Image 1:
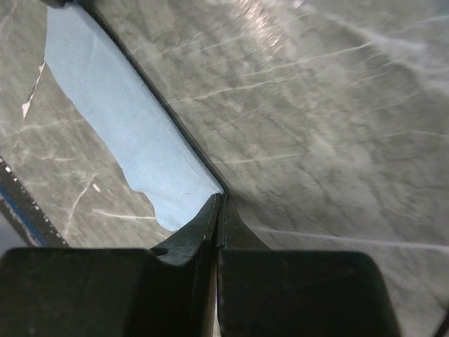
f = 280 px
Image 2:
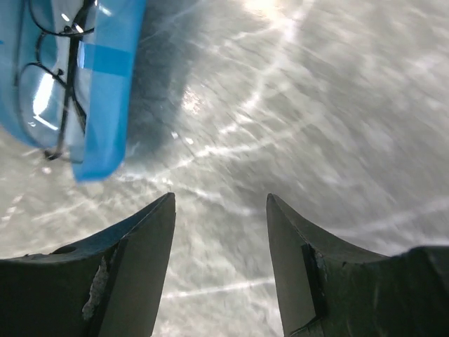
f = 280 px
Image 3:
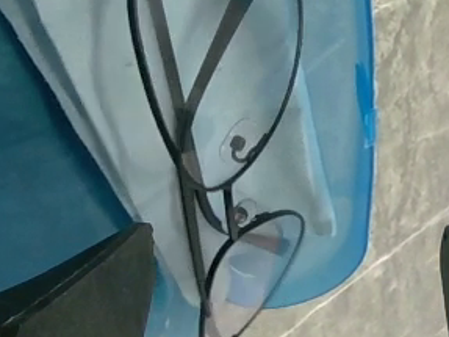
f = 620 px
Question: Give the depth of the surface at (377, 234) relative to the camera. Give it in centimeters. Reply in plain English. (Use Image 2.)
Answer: Looks like 17.1 centimetres.

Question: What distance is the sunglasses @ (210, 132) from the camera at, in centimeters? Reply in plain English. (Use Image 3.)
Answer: I'd say 16.4 centimetres.

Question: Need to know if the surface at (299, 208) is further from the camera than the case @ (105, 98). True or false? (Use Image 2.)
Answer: True.

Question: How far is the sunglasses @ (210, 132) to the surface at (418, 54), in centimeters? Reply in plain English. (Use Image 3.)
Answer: About 15.0 centimetres.

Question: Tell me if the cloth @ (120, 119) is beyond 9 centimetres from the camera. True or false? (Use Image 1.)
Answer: True.

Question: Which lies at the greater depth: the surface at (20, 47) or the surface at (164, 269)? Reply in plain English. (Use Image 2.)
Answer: That would be the surface at (20, 47).

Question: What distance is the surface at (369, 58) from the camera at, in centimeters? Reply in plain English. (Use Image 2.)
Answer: I'd estimate 13.9 centimetres.

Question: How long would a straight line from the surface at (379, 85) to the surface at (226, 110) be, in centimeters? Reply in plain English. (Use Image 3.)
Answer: 11.7 centimetres

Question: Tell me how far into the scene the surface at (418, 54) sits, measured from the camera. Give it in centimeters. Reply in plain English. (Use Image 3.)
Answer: The depth is 27.3 centimetres.

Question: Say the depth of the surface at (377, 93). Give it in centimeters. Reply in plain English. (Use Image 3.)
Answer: The depth is 26.1 centimetres.

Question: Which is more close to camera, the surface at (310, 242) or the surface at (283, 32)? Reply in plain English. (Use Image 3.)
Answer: The surface at (283, 32) is the nearer one.

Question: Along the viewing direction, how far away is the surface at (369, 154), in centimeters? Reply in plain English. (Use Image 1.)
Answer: It's about 10.4 centimetres away.

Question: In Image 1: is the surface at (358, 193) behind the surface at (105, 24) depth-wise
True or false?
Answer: False.

